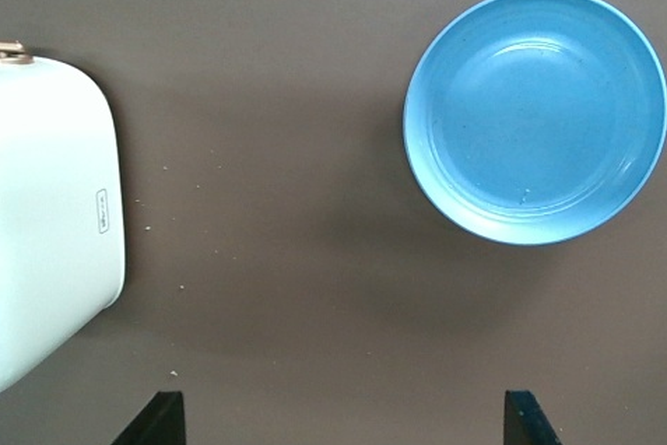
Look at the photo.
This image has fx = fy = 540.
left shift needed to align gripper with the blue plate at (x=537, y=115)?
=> no
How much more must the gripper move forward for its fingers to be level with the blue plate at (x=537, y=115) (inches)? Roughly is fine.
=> 11 inches
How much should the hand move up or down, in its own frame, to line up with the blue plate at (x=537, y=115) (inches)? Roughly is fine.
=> up: 4 inches
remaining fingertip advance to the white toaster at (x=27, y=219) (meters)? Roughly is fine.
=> 0.20 meters
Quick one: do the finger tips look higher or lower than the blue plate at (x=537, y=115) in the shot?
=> lower
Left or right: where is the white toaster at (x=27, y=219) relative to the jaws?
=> left
